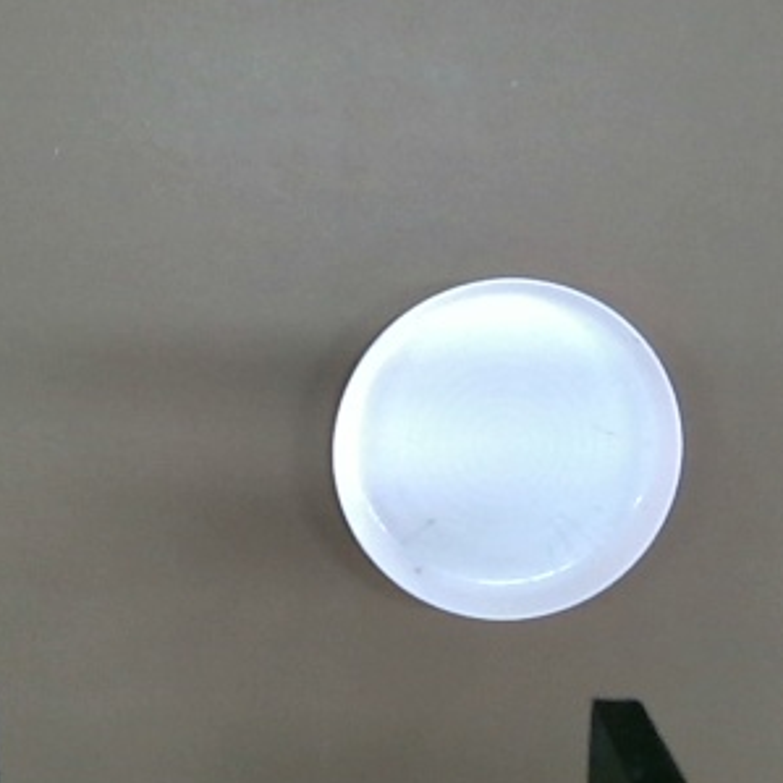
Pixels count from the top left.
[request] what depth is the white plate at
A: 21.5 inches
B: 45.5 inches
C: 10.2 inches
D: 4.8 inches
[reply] A
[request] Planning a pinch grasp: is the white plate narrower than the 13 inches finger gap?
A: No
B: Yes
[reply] B
